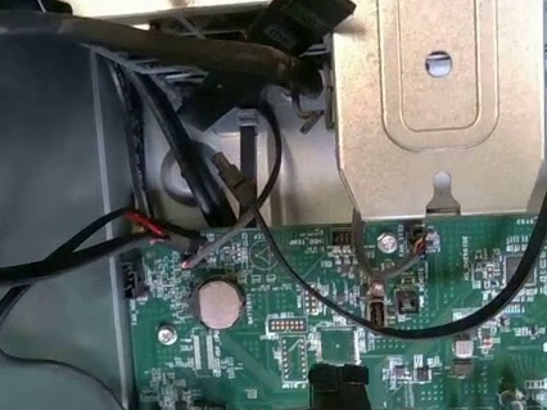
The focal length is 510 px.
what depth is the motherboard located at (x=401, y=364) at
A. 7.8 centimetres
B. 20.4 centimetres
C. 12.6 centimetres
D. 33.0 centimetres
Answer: B. 20.4 centimetres
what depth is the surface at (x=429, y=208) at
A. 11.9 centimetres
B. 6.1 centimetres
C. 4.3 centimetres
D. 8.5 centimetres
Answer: A. 11.9 centimetres
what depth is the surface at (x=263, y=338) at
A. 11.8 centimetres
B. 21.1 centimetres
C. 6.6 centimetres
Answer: B. 21.1 centimetres
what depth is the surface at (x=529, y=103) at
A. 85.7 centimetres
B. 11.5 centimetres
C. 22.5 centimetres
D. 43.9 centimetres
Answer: B. 11.5 centimetres
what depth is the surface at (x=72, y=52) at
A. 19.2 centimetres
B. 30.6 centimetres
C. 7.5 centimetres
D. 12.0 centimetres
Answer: A. 19.2 centimetres
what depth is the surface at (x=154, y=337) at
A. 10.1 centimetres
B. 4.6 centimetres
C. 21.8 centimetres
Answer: C. 21.8 centimetres
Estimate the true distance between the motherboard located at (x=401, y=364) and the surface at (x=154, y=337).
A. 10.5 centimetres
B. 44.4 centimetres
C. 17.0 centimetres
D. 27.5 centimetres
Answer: A. 10.5 centimetres
